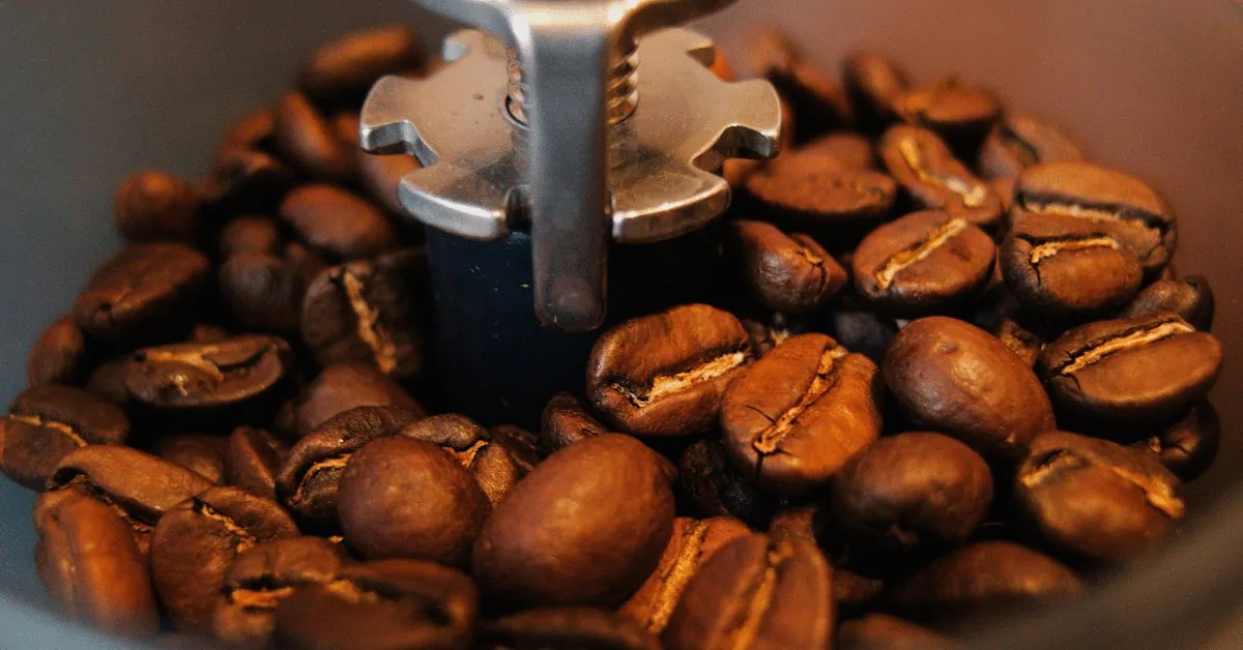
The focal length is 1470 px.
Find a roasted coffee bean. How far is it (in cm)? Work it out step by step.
Pixel: (579, 528)
Endpoints: (483, 588), (664, 474)
Span in pixels = √((664 - 483)² + (588 - 474)²) = 214 px
True span ≈ 1.1 cm
Distance from the camera = focal length × true span / span in pixels = 1470 × 1.1 / 214 = 7.6 cm
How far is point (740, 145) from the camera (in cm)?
9.6
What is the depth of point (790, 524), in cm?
8.2
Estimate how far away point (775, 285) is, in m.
0.093
